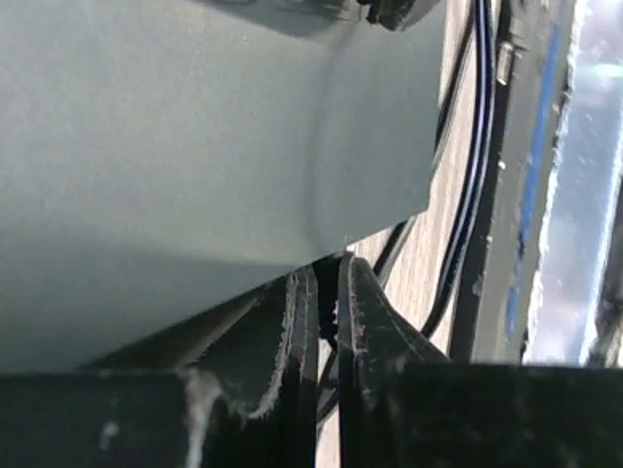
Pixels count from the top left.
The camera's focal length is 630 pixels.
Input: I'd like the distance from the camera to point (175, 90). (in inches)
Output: 3.2 inches
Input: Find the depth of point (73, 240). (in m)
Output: 0.071 metres
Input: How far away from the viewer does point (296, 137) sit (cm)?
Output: 10.7 centimetres
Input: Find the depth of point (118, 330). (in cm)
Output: 7.9 centimetres
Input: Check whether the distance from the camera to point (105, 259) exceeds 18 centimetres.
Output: no
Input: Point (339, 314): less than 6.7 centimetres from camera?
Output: no
